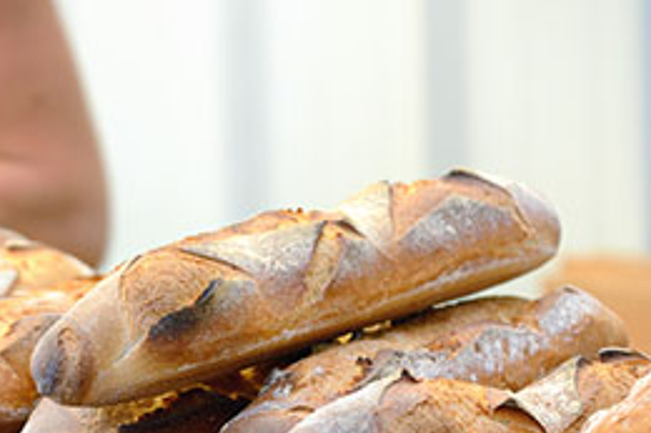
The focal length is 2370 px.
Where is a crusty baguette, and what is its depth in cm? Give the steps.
Location: (289, 284)
Endpoints: (33, 364), (549, 208)
Apparent size = sqrt((549 - 33)**2 + (364 - 208)**2) = 539 px
Physical size ~ 26.4 cm
Distance from the camera = focal length * physical size / apparent size = 2370 * 26.4 / 539 = 116.1 cm
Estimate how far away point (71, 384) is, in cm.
113.1
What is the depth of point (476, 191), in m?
1.221
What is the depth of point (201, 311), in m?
1.132
